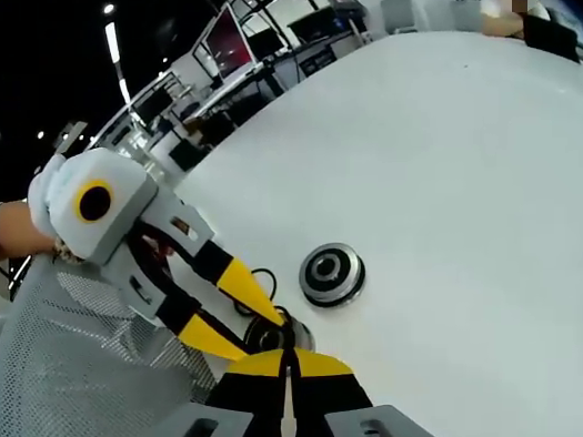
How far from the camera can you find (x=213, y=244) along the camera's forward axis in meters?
0.14

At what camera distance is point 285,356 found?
9.2 cm

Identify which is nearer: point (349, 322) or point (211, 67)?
point (349, 322)

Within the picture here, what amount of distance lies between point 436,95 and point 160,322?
1.333ft

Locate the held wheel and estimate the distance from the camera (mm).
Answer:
(267, 336), 134 mm

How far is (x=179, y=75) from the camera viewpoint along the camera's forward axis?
4308 mm

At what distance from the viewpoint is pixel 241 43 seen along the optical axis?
0.56 m

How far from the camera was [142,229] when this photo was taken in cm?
15.4

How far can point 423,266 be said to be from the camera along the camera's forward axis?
0.437ft

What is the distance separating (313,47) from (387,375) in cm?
236.2

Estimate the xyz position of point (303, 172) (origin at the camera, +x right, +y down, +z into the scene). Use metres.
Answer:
(0.014, -0.055, 0.275)

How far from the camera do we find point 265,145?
39.8 centimetres

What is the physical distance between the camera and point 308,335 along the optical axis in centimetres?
13.4

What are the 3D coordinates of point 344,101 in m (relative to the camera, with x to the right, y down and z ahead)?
(0.094, -0.210, 0.376)

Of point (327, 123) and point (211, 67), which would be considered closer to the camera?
point (327, 123)

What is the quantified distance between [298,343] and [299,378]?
55 mm

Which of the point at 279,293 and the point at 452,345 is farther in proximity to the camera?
the point at 279,293

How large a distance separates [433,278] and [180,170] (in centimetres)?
415.7
